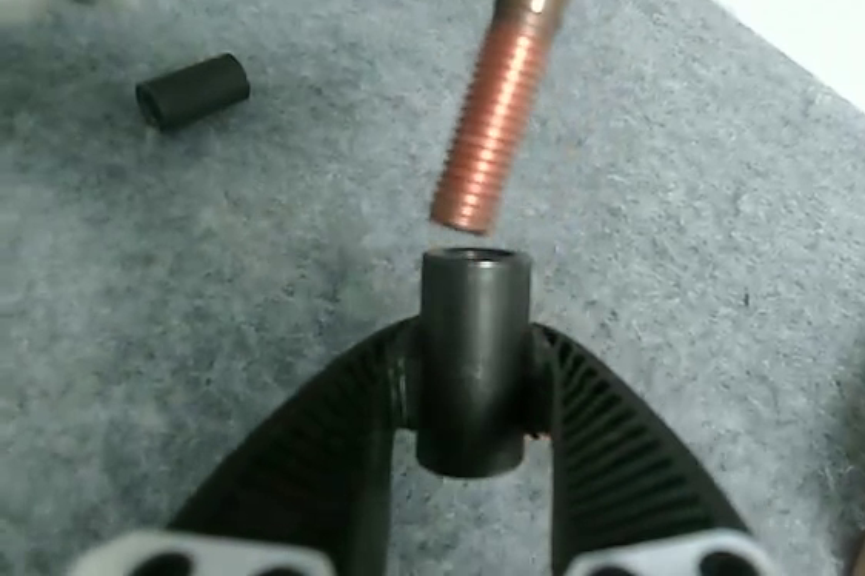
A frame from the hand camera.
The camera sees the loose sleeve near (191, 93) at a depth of 23.3 centimeters.
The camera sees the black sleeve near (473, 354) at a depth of 11.2 centimeters.
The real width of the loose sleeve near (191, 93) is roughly 1.9 centimeters.
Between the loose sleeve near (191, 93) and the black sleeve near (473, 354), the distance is 16.9 centimeters.
